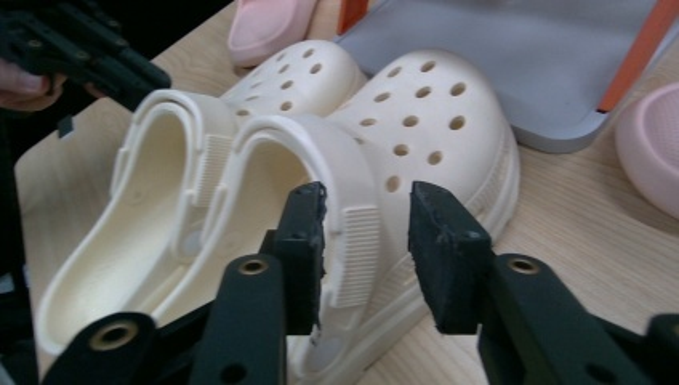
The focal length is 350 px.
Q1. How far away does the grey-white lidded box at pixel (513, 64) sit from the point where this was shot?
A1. 24.4 centimeters

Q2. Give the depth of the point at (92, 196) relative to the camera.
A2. 33.9 centimeters

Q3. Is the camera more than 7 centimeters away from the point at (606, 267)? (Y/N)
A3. Y

